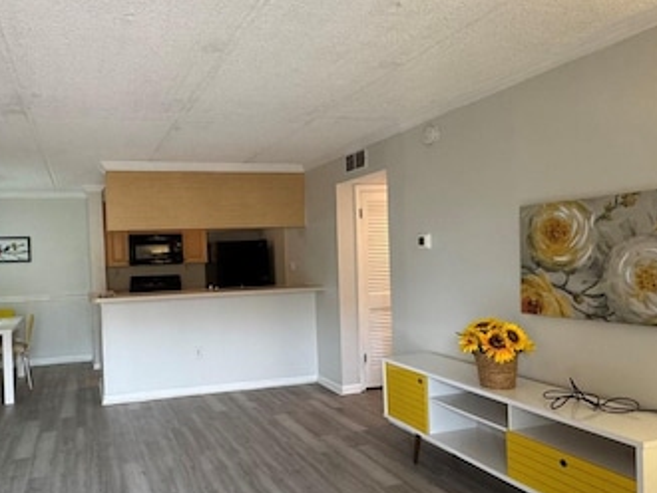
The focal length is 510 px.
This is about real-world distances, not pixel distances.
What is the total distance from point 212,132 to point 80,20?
202 centimetres

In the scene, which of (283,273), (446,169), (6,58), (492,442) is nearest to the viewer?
(6,58)

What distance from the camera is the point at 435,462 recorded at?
12.0ft

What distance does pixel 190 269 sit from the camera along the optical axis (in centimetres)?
678

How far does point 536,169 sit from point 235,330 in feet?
11.1

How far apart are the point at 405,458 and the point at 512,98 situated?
7.98ft

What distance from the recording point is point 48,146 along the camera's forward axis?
13.1 feet

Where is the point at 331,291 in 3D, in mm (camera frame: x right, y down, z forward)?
(-31, 480, 5435)

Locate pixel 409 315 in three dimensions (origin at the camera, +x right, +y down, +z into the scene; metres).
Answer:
(0.58, 0.56, 4.30)

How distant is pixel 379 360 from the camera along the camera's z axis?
218 inches

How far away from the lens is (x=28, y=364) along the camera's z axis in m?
5.87

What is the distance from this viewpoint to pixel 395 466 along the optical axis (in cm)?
356

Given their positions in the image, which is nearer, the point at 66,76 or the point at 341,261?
the point at 66,76

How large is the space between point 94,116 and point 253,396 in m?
3.18

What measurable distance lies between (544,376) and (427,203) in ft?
4.77

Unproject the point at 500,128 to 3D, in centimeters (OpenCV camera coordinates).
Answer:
(97, -70, 339)

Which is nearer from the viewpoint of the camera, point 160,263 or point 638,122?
point 638,122

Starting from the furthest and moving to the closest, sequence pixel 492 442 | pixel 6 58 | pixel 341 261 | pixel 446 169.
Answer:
pixel 341 261 → pixel 446 169 → pixel 492 442 → pixel 6 58

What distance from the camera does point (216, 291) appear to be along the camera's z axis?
17.0 feet

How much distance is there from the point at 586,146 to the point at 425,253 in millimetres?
1434

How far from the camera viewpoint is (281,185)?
18.9ft

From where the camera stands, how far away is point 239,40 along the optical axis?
2.36 m

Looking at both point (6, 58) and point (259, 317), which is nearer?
point (6, 58)
